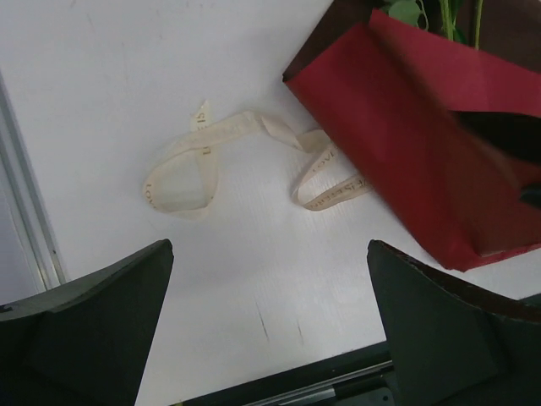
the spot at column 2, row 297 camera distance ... 15.4in
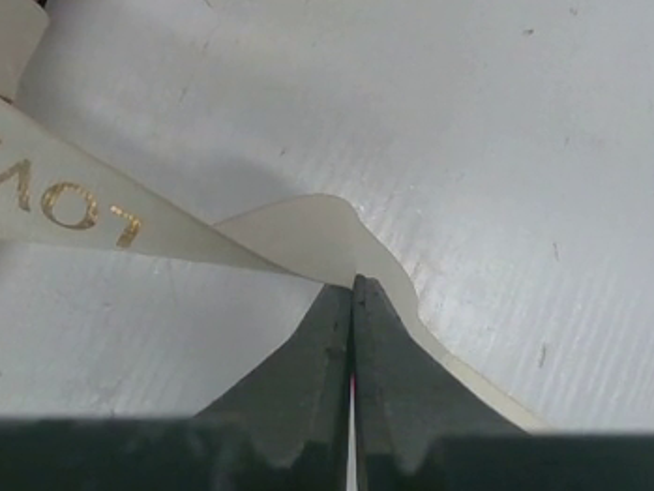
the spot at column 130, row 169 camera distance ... 8.3in
